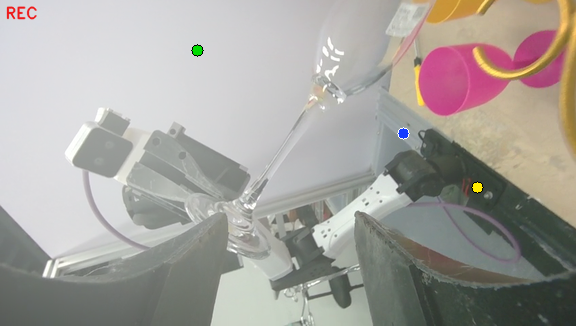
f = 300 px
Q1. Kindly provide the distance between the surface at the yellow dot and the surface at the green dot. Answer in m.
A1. 0.596

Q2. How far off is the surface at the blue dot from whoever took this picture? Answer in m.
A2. 0.734

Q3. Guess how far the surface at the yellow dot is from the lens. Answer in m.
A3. 0.545

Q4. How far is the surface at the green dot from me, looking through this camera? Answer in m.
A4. 0.575

